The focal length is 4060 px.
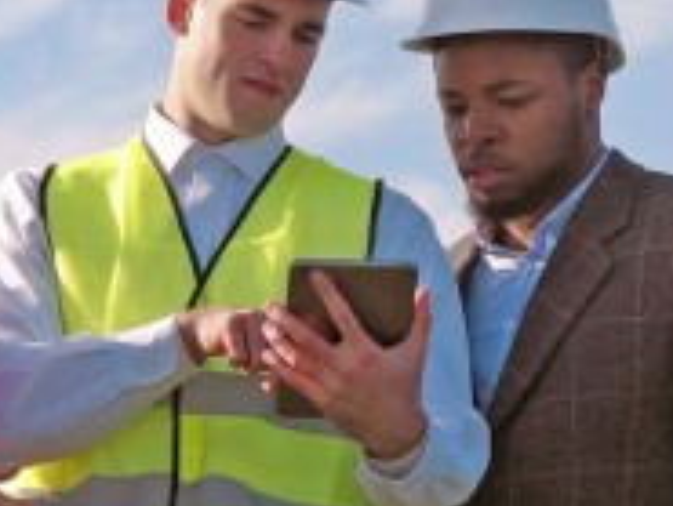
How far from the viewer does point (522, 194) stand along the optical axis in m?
5.88

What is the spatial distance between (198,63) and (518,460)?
747 mm

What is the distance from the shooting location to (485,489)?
577 centimetres

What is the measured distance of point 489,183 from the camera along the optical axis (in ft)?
19.3

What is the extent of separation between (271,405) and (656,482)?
66 centimetres

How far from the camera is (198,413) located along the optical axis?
5.30 metres

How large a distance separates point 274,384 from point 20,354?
35 centimetres

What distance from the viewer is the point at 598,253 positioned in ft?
19.0

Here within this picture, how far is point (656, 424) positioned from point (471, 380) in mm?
266

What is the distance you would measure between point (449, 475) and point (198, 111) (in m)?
0.61

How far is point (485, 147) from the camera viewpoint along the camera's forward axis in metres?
5.88

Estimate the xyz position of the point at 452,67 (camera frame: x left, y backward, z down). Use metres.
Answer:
(-0.17, -5.86, -0.27)

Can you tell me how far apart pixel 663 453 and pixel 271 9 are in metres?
0.86

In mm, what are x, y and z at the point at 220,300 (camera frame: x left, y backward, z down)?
(154, -5377, 63)

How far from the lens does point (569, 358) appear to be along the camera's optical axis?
5.74 meters

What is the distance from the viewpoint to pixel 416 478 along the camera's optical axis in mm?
5247

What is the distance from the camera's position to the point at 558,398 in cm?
573

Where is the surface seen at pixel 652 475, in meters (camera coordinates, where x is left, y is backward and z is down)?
(-0.44, -5.69, 0.31)
